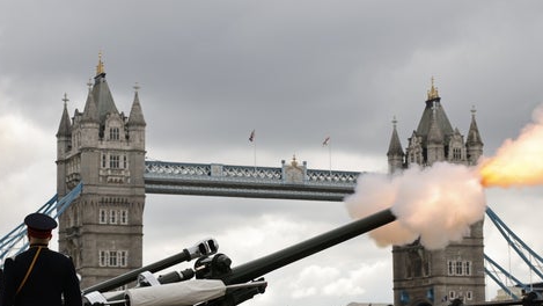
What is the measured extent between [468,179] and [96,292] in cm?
364

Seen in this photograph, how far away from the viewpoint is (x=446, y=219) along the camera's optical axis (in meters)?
12.0

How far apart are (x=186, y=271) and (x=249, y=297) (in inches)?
24.3

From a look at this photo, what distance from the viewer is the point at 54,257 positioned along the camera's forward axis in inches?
370

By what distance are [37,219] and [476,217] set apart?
4.39 m

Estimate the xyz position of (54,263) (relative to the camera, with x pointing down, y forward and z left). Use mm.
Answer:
(803, 9376, 1572)

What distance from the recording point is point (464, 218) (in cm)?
1214

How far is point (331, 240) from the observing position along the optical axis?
37.1 feet

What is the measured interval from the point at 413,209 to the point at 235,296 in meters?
1.96

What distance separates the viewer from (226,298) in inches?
422

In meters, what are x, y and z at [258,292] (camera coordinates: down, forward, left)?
(1.16, 10.84, 0.11)

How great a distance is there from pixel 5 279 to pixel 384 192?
14.7 ft

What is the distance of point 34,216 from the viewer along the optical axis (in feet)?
31.0

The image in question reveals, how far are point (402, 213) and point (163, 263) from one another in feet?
7.14

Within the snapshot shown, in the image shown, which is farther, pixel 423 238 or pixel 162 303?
pixel 423 238

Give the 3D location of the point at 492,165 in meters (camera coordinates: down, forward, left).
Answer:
(0.12, 12.39, -2.08)

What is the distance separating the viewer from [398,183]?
39.8 feet

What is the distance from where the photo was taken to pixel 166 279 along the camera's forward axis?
36.3 ft

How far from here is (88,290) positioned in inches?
453
